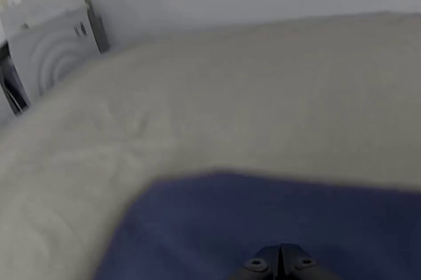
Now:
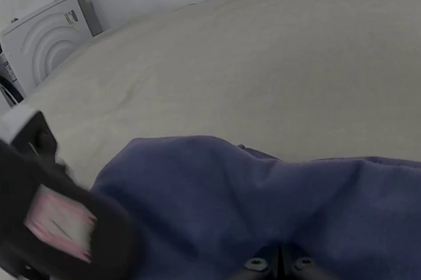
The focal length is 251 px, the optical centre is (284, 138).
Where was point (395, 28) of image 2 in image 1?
[393, 78]
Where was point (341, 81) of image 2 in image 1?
[341, 133]
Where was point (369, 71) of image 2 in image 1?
[366, 123]
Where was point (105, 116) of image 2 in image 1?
[118, 144]
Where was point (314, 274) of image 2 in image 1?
on the gripper
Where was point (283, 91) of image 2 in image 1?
[289, 139]
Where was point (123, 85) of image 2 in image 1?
[135, 113]
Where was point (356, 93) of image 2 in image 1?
[353, 145]
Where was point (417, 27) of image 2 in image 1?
[413, 76]
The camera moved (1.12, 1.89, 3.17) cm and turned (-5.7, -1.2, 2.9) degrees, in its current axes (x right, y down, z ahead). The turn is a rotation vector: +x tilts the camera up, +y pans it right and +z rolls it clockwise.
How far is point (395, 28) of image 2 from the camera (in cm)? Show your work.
Same point in image 1: (393, 78)
Lens distortion: too large to triangulate
Depth ≈ 31.9 cm
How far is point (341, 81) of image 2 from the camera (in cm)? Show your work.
Same point in image 1: (341, 133)
Lens distortion: small
Without the rotation = (341, 133) rotated by (5.7, 1.2, -2.9) degrees = (346, 105)
Shift in y = 105 - 81 = 24 px
Pixels from centre = 105 - 138 = -33 px
Depth = (focal length * move down - pixels from centre * move ahead) / shift = (251 * 1.89 - (-33) * 3.17) / 24 = (474.39 - (-104.61)) / 24 = 579 / 24 = 24.1 cm
